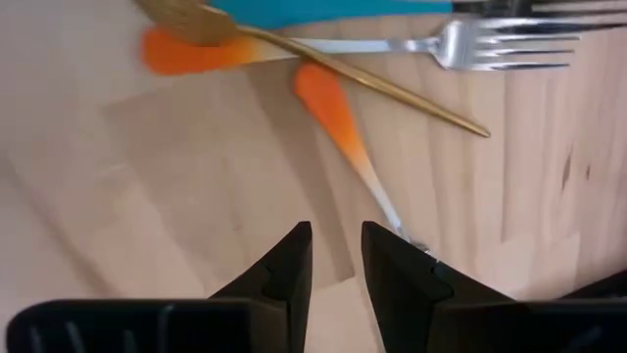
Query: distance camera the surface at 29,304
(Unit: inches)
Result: 6.6 inches
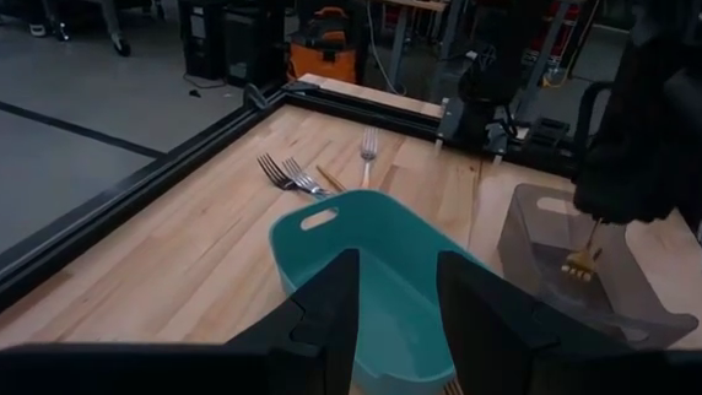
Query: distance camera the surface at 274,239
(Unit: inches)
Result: 15.6 inches
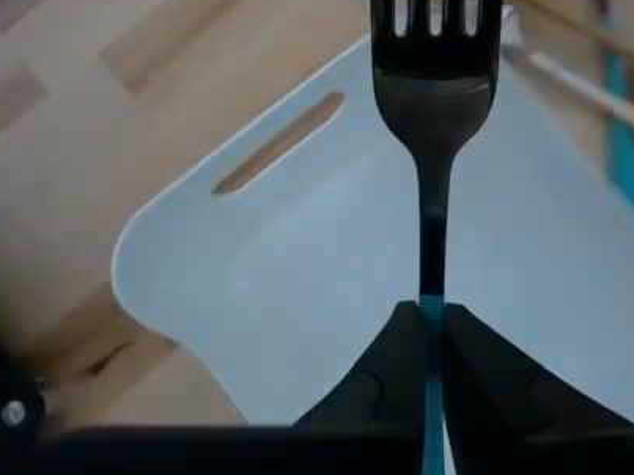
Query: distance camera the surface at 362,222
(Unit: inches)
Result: 9.5 inches
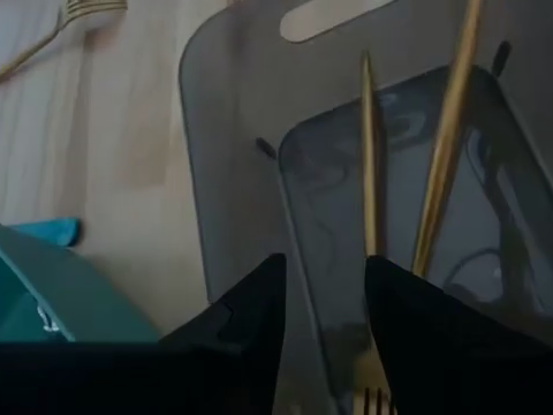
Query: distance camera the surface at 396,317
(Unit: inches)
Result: 3.2 inches
